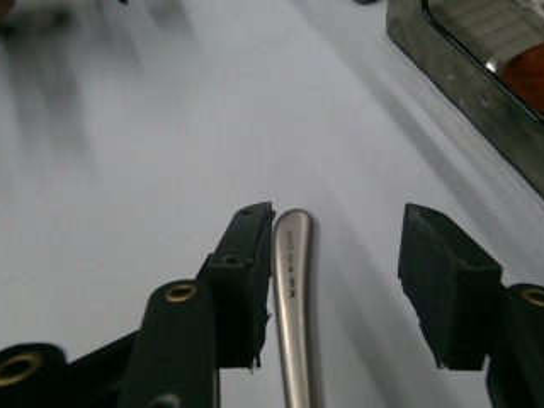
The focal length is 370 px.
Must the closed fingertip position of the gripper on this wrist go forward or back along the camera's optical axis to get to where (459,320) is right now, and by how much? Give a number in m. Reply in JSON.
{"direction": "back", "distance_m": 0.045}

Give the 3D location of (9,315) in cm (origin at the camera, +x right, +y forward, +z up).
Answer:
(-12.0, 17.8, -5.1)

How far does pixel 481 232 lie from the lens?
0.477 feet

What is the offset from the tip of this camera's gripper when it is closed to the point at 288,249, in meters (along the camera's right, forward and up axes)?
(-0.010, 0.050, -0.013)

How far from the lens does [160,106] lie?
219mm

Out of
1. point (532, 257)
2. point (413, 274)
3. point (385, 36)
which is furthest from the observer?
point (385, 36)

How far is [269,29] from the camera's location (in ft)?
0.754

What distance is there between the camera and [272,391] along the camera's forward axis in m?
0.137

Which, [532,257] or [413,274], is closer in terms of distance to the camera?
[413,274]

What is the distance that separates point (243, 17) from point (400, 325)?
0.679 feet

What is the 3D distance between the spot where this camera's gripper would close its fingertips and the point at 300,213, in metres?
0.056

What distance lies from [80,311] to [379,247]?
0.134 m

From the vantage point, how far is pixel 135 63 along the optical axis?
242mm

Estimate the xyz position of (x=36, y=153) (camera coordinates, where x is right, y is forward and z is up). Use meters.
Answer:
(-0.135, 0.223, 0.029)

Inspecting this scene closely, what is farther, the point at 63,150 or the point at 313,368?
the point at 63,150

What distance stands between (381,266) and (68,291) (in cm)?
14.1

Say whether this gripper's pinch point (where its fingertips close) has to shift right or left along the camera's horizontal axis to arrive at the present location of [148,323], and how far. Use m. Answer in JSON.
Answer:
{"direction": "left", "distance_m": 0.038}

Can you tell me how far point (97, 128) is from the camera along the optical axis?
22.1 cm

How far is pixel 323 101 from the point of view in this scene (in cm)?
19.4

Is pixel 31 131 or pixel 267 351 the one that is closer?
pixel 267 351

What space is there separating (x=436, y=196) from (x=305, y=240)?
6.0 centimetres

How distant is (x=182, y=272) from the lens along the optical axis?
0.550ft

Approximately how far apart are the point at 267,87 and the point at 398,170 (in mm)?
89

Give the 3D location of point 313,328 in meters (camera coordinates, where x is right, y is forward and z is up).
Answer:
(0.017, 0.144, -0.049)

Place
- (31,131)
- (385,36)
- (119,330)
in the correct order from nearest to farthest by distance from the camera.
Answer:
(119,330) → (385,36) → (31,131)

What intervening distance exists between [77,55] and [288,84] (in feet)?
0.501

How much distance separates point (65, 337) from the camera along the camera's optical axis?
0.166m
